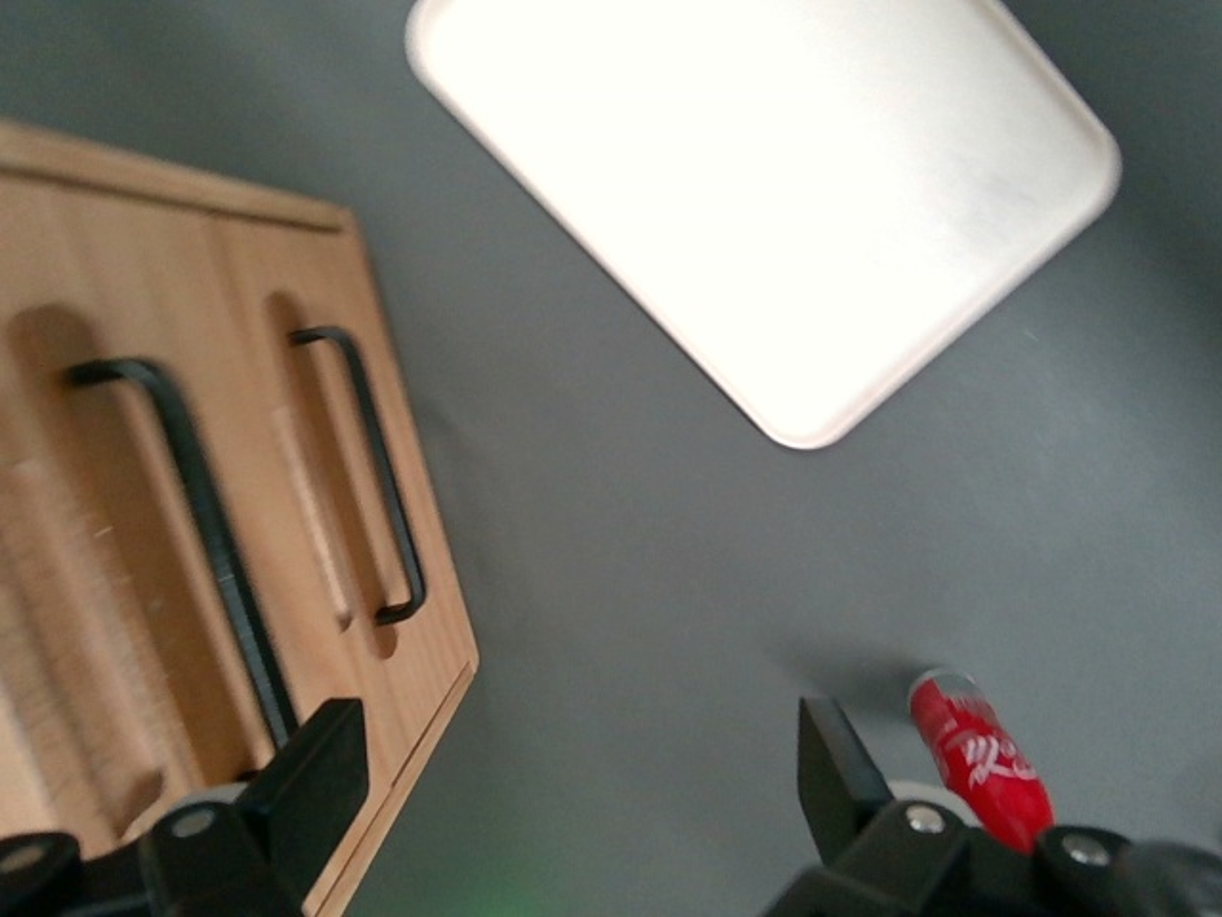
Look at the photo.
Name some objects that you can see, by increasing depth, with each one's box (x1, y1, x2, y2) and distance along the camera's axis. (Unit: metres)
wooden cabinet: [0, 122, 477, 913]; 0.246 m
red soda can: [909, 669, 1054, 854]; 0.450 m
white tray: [407, 0, 1119, 449]; 0.469 m

